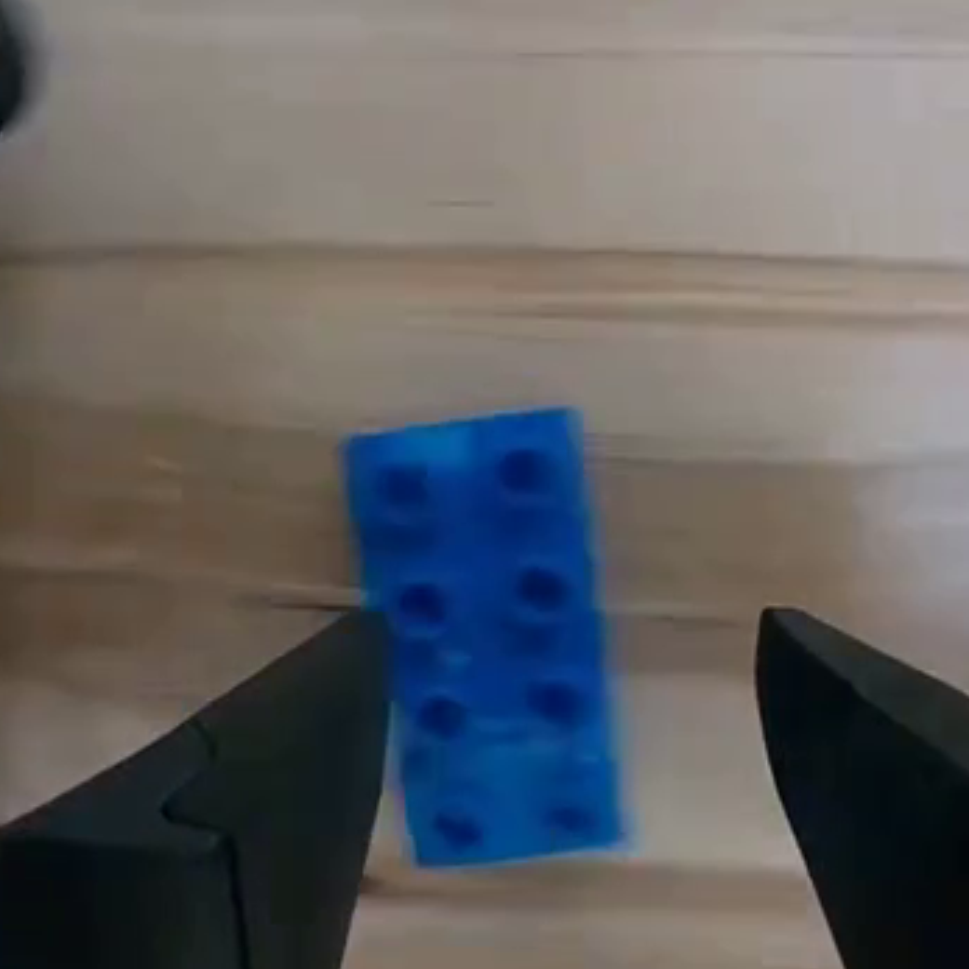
Where does the long blue block located at <481, 629> sit, left or right, with respect to the gripper?
A) left
B) right
Answer:
A
How far must you still advance to be level with the long blue block located at <481, 629>?
Answer:
18 millimeters.
